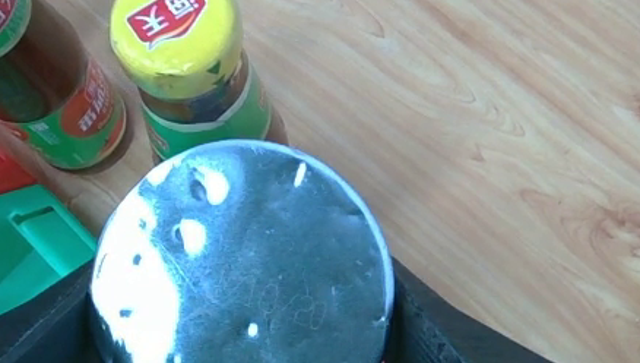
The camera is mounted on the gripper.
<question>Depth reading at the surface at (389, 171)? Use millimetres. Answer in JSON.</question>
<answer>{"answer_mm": 340}</answer>
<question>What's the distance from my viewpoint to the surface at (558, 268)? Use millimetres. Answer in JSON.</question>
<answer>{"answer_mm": 328}</answer>
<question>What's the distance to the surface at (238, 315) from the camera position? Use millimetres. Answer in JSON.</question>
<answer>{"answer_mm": 109}</answer>
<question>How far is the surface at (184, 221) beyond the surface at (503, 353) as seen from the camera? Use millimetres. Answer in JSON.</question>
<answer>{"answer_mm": 24}</answer>
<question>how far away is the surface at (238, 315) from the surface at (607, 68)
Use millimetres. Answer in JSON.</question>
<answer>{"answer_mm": 316}</answer>
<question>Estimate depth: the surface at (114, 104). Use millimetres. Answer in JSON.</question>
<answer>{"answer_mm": 311}</answer>
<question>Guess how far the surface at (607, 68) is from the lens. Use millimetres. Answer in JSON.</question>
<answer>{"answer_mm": 359}</answer>
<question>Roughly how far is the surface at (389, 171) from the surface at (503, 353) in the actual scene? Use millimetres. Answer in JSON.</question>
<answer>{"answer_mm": 253}</answer>
